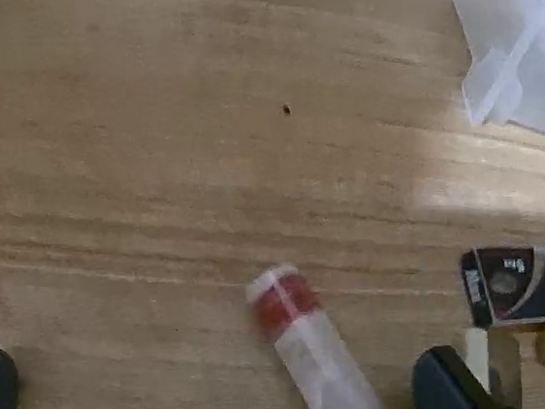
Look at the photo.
Along the horizontal axis of the image, is the red cap at (289,304) left or right of the small dark box at (529,297)? Format: JSON -> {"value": "left"}
Check this for me: is the red cap at (289,304) wider than 3 cm? Format: JSON -> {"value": false}
